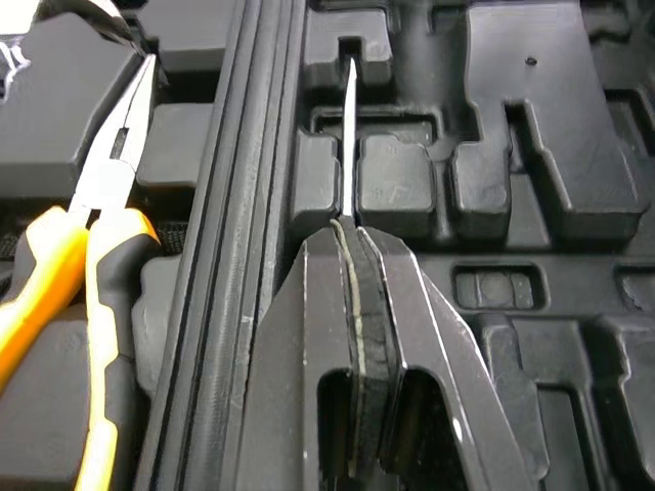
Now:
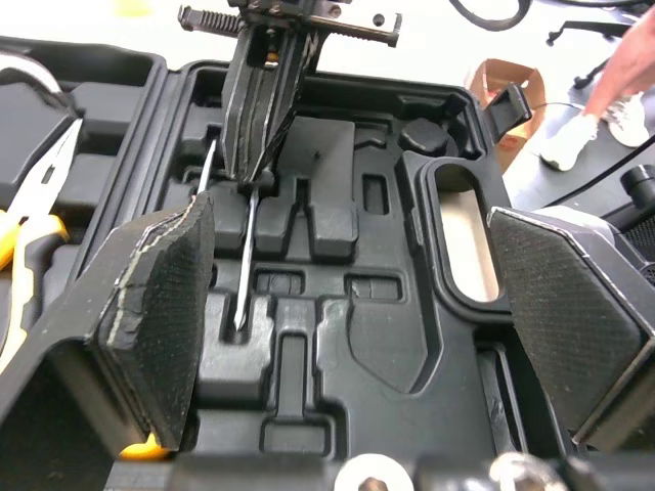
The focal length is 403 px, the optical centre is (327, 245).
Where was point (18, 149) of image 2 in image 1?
[76, 109]
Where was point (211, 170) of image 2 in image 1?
[356, 110]
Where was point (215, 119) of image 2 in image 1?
[347, 27]
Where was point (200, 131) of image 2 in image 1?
[328, 49]
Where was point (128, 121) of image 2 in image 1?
[222, 46]
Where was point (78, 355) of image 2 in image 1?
on the gripper
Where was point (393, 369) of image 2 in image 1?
out of view
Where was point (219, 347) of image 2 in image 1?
hidden
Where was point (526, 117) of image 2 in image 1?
out of view
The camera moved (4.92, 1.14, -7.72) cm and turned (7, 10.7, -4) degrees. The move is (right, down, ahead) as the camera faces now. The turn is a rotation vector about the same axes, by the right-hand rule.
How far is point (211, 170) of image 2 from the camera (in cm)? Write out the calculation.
Same point in image 1: (356, 110)
Lens distortion: small
Without the rotation = (356, 110) rotated by (-7, -10.7, 4) degrees = (288, 162)
Parallax in x = 288 - 211 = 77 px
Pixels from centre = 288 - 327 = -39 px
Depth = (focal length * move right - pixels from centre * move ahead) / parallax = (403 * 4.92 - (-39) * (-7.72)) / 77 = (1982.76 - 301.08) / 77 = 1681.68 / 77 = 21.8 cm
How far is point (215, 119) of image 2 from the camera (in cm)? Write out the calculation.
Same point in image 1: (347, 27)
Lens distortion: small
Without the rotation = (347, 27) rotated by (-7, -10.7, 4) degrees = (285, 85)
Parallax in x = 285 - 215 = 70 px
Pixels from centre = 285 - 327 = -42 px
Depth = (focal length * move right - pixels from centre * move ahead) / parallax = (403 * 4.92 - (-42) * (-7.72)) / 70 = (1982.76 - 324.24) / 70 = 1658.52 / 70 = 23.7 cm
